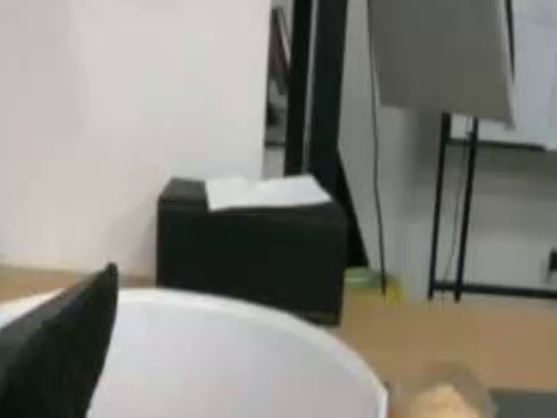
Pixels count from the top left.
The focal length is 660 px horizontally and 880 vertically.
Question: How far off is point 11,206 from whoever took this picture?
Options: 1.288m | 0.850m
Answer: 0.850m

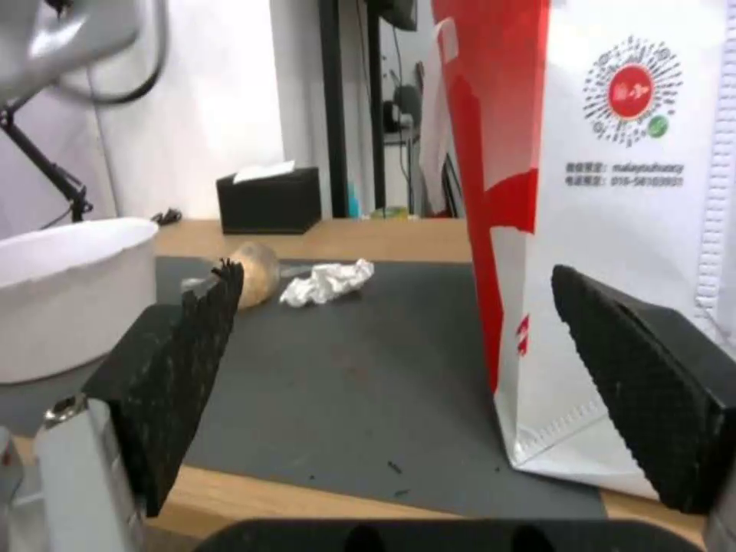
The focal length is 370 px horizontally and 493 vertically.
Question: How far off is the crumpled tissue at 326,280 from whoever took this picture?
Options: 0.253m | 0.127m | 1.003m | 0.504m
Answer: 0.504m

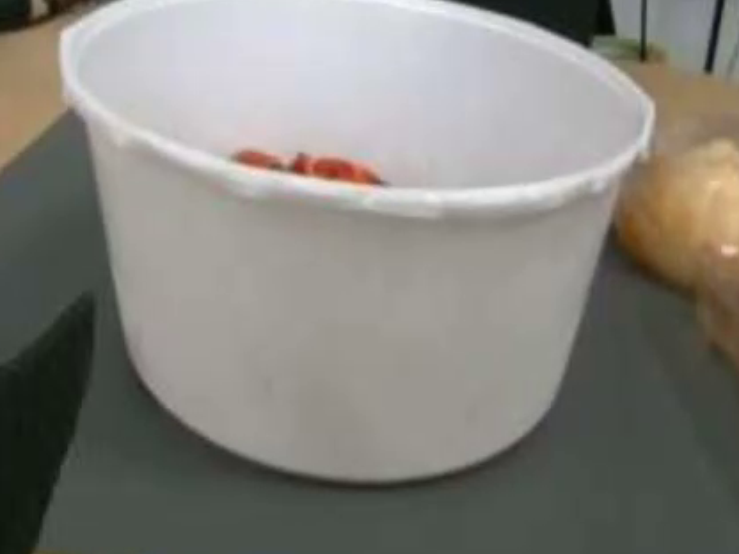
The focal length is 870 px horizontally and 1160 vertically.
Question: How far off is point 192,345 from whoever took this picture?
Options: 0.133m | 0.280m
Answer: 0.280m

